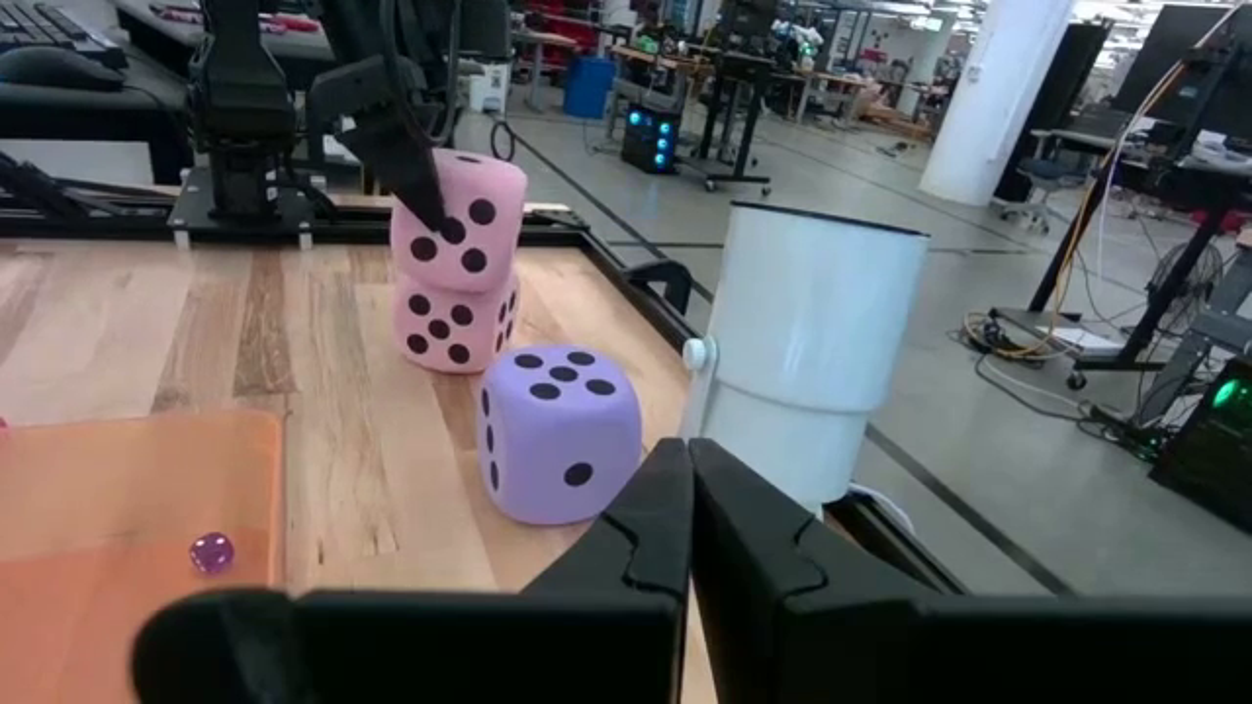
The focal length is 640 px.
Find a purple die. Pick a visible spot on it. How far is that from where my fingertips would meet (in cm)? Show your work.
Where the fingertips would meet: pixel (689, 461), depth ≈ 10.9 cm
Purple die: pixel (558, 403), depth ≈ 34.0 cm
Forward = object depth - fingertip depth = 34.0 - 10.9 = 23.1 cm
Right of the fingertips ≈ -4.7 cm
Down from the fingertips ≈ 0.8 cm
Total distance = √(forward² + right² + down²) = √(23.1² + (-4.7)² + 0.8²) = 23.6 cm
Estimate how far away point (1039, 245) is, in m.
4.923
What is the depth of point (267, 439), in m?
0.323
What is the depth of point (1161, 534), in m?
1.906
